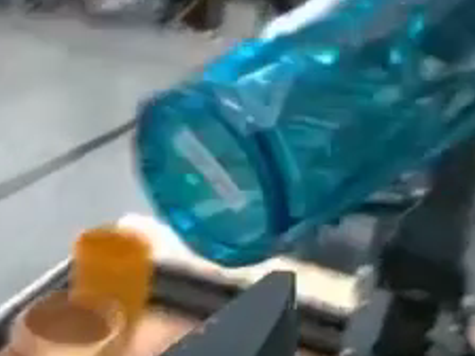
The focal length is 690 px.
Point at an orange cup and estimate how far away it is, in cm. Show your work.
Position in the image: (111, 255)
Edge pixels: (70, 267), (152, 279)
Span in pixels = sqrt((152 - 70)**2 + (279 - 267)**2) = 83 px
Actual span ~ 7.6 cm
Distance from the camera = focal length * actual span / span in pixels = 690 * 7.6 / 83 = 63.2 cm
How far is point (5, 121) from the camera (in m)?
3.589
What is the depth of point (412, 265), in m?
0.691
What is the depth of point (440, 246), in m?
0.684
